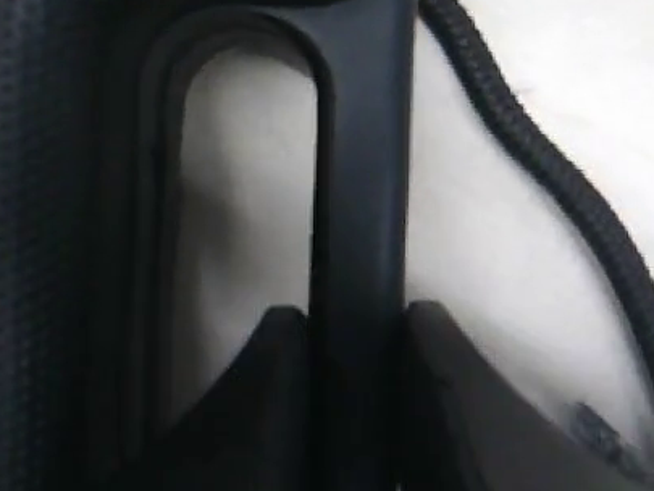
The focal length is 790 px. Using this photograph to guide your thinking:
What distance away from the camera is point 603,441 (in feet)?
0.476

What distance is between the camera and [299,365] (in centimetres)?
9.8

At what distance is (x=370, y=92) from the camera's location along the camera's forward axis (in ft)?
0.362

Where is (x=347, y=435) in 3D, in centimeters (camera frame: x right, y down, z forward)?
(0.3, 2.7, 11.5)

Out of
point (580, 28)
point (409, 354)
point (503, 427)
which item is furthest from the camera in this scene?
point (580, 28)

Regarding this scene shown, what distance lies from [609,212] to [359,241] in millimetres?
54

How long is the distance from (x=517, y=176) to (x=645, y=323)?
0.034m

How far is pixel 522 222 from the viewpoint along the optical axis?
14.8 cm

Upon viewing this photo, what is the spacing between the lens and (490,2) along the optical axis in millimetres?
147

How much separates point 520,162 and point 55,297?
3.40 inches

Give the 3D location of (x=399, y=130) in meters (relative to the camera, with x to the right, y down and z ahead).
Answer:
(0.010, -0.016, 0.112)

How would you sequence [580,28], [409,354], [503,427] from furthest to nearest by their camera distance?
[580,28] > [409,354] > [503,427]

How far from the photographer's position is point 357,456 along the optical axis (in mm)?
116

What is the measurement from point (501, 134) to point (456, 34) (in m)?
0.020

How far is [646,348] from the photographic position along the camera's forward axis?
142mm

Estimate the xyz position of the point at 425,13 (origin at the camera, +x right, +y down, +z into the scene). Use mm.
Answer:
(18, -43, 143)

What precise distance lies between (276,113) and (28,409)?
2.99 inches

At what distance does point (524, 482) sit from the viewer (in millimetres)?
72

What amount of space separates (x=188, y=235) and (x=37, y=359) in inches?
2.39

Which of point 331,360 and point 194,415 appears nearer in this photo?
point 194,415

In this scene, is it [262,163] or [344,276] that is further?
[262,163]

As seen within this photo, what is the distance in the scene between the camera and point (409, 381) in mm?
103

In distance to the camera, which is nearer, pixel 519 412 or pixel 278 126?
pixel 519 412
